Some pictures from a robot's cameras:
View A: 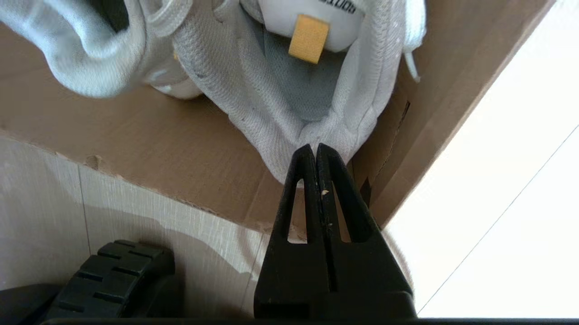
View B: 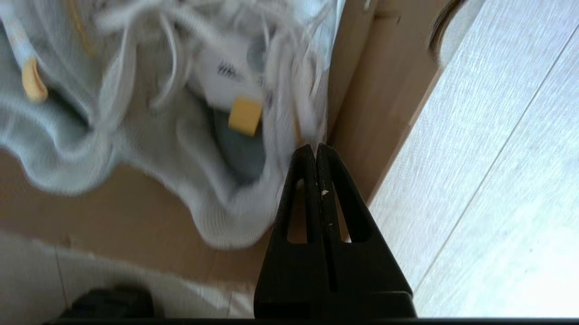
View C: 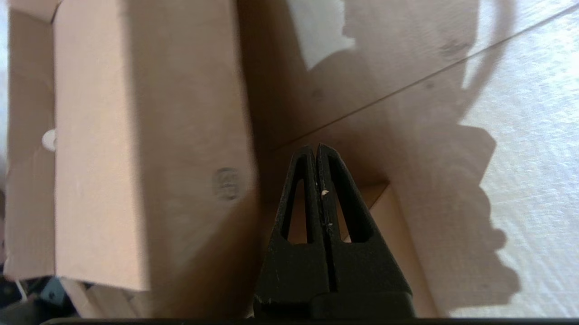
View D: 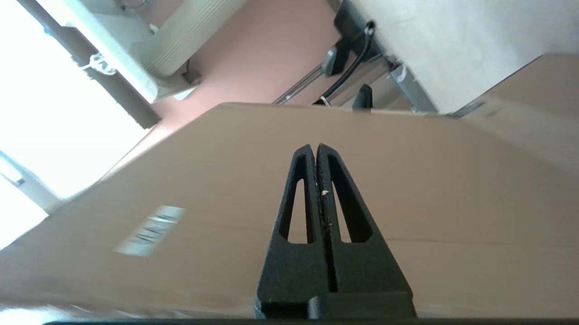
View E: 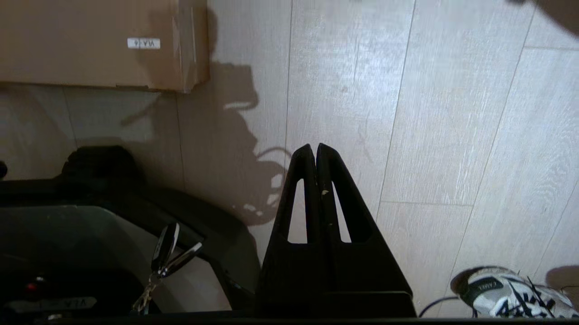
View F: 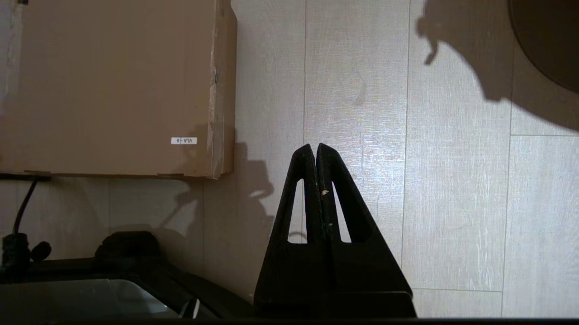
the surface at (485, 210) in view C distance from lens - 0.174 m
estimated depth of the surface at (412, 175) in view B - 0.277 m
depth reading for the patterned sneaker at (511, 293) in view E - 0.627 m
